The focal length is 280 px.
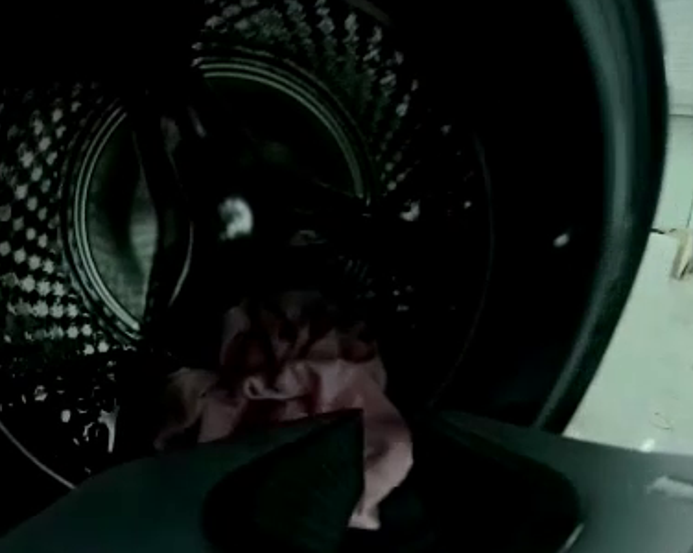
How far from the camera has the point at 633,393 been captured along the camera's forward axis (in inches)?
33.37

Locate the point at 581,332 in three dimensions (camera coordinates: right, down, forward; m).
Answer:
(0.150, 0.038, 0.140)

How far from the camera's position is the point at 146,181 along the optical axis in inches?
14.09

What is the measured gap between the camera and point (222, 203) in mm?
441

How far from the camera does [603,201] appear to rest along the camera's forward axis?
102mm

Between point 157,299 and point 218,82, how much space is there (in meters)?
0.359

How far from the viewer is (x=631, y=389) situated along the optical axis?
87.1 cm

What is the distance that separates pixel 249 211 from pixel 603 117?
480 millimetres

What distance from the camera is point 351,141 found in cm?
48.8

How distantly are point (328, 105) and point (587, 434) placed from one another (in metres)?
1.349

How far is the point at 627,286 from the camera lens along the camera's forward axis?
155 mm

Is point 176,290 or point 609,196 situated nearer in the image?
point 609,196

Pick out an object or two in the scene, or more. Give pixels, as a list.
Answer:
- washer drum (28, 233)

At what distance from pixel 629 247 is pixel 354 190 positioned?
0.469 m

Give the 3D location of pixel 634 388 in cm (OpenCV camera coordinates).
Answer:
(138.8, 56.6, 87.6)

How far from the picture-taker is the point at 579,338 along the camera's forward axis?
0.463 feet
